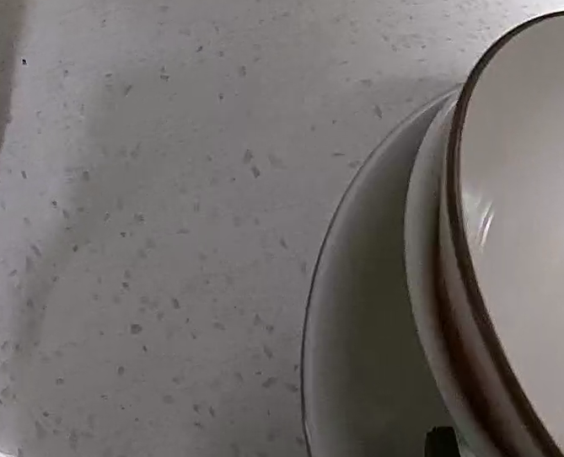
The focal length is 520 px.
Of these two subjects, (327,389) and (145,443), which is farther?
(145,443)

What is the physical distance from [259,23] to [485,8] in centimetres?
11.7

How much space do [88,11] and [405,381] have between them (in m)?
0.239

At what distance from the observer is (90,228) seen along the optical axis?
0.192 m

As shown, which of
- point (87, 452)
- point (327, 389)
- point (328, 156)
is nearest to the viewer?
point (327, 389)

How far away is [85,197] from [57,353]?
6.1 centimetres

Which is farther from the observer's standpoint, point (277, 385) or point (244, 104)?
point (244, 104)

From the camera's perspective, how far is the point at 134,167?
0.202m

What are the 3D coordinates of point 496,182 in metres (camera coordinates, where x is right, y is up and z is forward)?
(0.057, 0.014, 0.132)

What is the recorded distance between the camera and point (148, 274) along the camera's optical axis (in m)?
0.183

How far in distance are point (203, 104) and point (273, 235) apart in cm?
6.7

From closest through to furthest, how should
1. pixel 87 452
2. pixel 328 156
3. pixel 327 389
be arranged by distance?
1. pixel 327 389
2. pixel 87 452
3. pixel 328 156

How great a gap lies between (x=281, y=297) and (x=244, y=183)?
47mm

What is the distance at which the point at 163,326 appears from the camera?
0.176 m

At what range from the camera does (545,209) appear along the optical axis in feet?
0.428

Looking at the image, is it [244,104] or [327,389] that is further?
[244,104]

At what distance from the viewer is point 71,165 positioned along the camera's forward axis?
0.203 meters

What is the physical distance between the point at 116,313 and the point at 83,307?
0.014m

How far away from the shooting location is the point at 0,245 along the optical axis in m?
0.190

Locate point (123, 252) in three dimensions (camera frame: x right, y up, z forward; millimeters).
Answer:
(-59, -7, 187)

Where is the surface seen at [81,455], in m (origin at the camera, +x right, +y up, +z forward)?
(-0.073, -0.073, 0.158)

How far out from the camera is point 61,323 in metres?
0.177

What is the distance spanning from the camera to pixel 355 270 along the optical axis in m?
0.121
